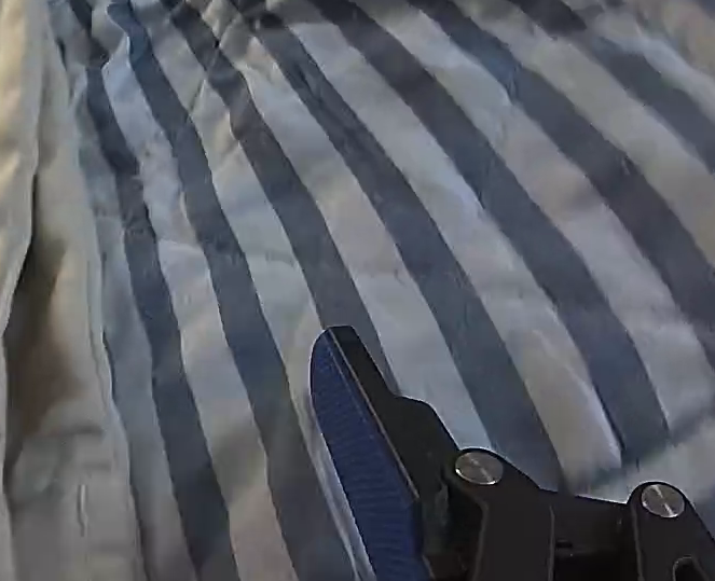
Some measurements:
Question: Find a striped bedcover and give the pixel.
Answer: (484, 120)

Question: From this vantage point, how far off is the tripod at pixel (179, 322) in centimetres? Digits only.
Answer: Not visible.

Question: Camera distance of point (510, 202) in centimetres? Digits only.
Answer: 13.7

